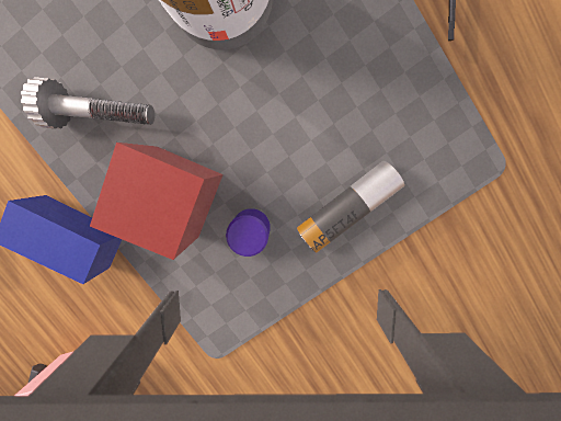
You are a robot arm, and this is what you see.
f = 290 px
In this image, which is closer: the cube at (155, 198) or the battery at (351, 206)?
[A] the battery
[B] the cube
[B] the cube
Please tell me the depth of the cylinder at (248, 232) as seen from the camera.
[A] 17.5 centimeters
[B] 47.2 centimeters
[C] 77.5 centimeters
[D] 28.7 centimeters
[A] 17.5 centimeters
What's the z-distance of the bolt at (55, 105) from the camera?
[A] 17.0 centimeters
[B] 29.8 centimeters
[A] 17.0 centimeters
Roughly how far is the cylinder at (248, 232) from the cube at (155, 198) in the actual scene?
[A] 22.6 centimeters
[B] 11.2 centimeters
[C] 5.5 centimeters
[C] 5.5 centimeters
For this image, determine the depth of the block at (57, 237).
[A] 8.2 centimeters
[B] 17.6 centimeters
[B] 17.6 centimeters
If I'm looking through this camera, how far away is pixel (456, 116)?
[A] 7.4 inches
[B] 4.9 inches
[A] 7.4 inches
